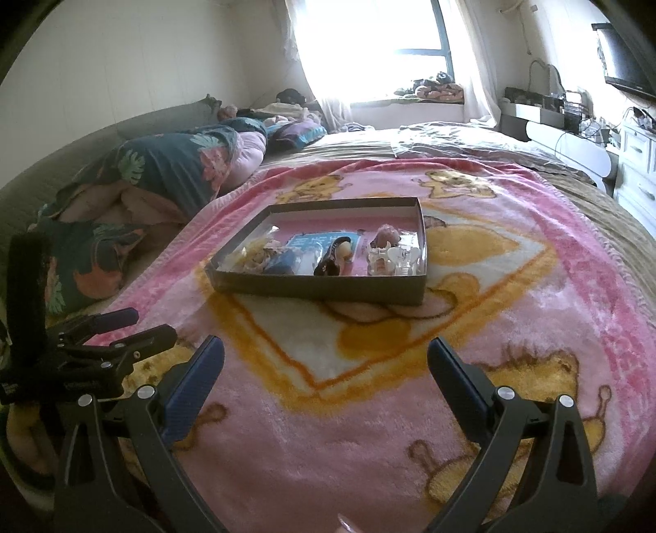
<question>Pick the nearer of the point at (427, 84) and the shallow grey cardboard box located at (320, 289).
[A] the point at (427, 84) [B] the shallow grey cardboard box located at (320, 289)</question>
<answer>B</answer>
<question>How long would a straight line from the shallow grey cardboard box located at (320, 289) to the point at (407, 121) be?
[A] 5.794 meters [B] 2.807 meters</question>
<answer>B</answer>
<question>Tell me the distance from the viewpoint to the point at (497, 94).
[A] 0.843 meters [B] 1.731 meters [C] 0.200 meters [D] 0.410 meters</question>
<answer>B</answer>
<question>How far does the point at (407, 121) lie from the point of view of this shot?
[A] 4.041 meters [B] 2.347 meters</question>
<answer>B</answer>
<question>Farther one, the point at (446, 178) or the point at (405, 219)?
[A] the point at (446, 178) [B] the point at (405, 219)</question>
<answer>A</answer>
